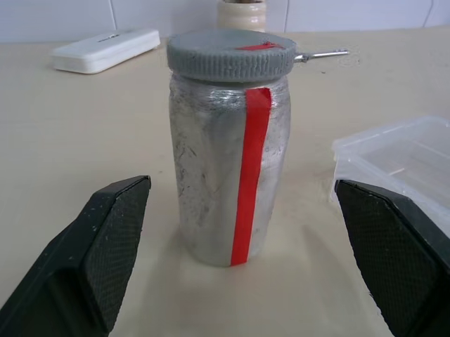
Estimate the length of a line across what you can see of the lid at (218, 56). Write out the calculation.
Real size ≈ 4.5 cm
Opposite edges: (167, 56), (295, 56)
Size in the image = 295 - 167 = 128 px
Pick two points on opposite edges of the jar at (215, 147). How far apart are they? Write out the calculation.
Real size ≈ 4.8 cm
Opposite edges: (173, 147), (286, 147)
Size in the image = 286 - 173 = 113 px
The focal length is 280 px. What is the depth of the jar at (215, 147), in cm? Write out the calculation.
Distance = focal length × real size / size in the image = 280 × 4.8 / 113 = 11.9 cm
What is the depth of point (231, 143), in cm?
10.2
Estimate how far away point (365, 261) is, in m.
0.081
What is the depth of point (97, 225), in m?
0.065
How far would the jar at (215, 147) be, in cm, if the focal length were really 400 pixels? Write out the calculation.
Distance = focal length × real size / size in the image = 400 × 4.8 / 113 = 17.0 cm
